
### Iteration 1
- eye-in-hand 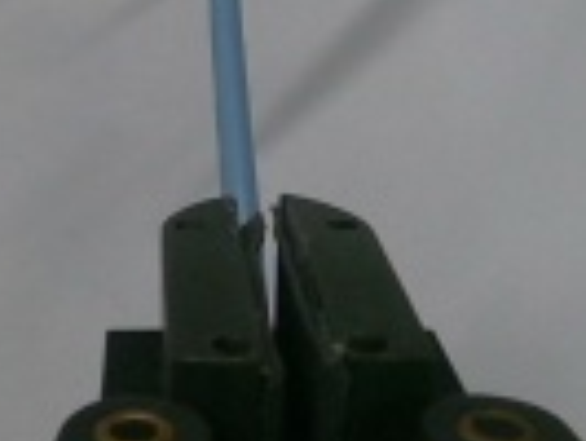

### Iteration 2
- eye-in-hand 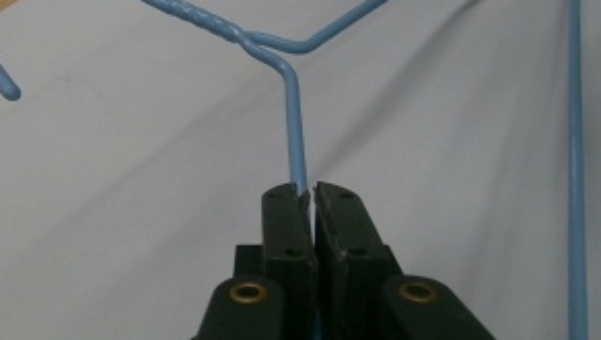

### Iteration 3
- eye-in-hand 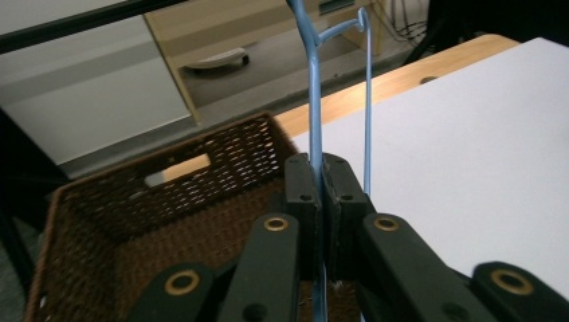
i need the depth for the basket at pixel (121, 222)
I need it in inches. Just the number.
14.8
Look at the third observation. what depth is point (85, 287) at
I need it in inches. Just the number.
11.7
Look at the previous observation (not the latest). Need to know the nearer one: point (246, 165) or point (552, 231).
point (552, 231)
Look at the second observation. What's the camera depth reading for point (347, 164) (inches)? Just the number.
7.7
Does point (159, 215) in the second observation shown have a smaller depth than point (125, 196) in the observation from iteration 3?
yes
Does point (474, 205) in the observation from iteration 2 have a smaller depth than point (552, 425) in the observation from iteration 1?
no
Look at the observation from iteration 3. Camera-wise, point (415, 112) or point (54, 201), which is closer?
point (54, 201)
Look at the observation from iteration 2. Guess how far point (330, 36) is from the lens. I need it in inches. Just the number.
9.1
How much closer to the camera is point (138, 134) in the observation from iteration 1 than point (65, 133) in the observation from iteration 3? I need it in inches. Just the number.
43.7
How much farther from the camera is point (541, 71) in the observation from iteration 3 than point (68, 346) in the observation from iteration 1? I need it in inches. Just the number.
14.1
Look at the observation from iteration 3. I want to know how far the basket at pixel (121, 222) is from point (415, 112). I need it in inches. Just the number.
19.0
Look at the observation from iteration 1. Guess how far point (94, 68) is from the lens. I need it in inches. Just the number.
7.6
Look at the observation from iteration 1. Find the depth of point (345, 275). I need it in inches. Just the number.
3.6
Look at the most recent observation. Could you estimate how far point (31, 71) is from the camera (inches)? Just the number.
43.8
